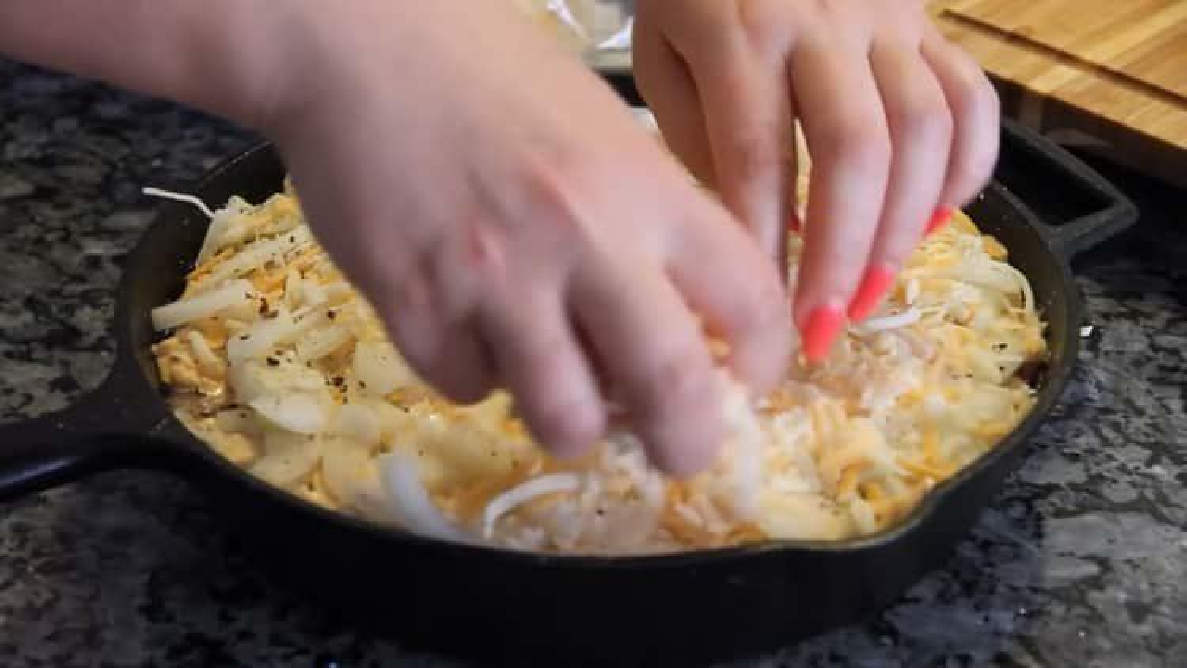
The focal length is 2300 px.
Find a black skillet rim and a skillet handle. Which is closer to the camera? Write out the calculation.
Black skillet rim: at (608, 561), depth: about 63.4 cm
Skillet handle: at (1069, 204), depth: about 87.2 cm
Compare the depths: 63.4 < 87.2
Answer: black skillet rim
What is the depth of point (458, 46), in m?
0.57
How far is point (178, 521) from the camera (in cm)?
77.0
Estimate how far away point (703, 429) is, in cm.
57.7
